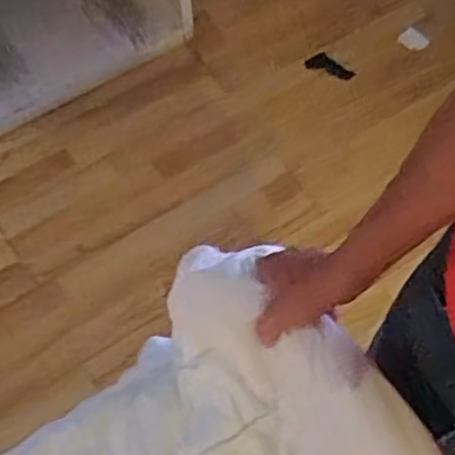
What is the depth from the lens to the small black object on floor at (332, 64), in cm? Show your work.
Opposite edges: (305, 59), (355, 75)
Physical span across the line of sight ≈ 13.4 cm
Span in pixels = √((355 - 305)² + (75 - 59)²) = 52 px
Focal length ≈ 690 px
Distance = focal length × physical span / span in pixels = 690 × 13.4 / 52 = 177.8 cm
